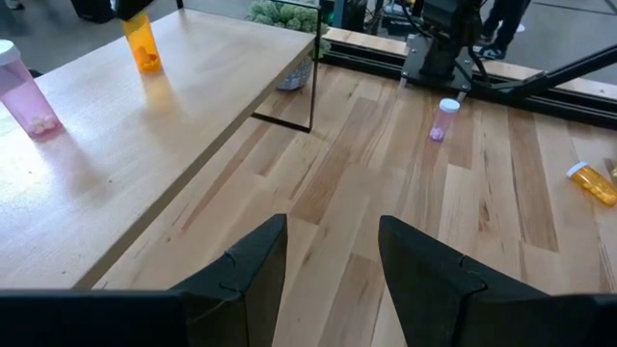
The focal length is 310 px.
<question>Give the depth of the spot at pixel [330, 218] relative to the camera. Roughly is fine.</question>
<answer>Approx. 37 cm</answer>
<question>Give the depth of the orange bottle seen at [143, 45] relative to the camera. Roughly is fine.</question>
<answer>Approx. 29 cm</answer>
<question>Give the depth of the spot at pixel [424, 272] relative to the camera. Roughly is fine.</question>
<answer>Approx. 7 cm</answer>
<question>Give the depth of the spot at pixel [529, 259] relative to the camera. Roughly is fine.</question>
<answer>Approx. 34 cm</answer>
<question>Give the depth of the spot at pixel [368, 246] relative to the camera. Roughly is fine.</question>
<answer>Approx. 34 cm</answer>
<question>Give the depth of the spot at pixel [225, 198] relative to the camera. Roughly is fine.</question>
<answer>Approx. 38 cm</answer>
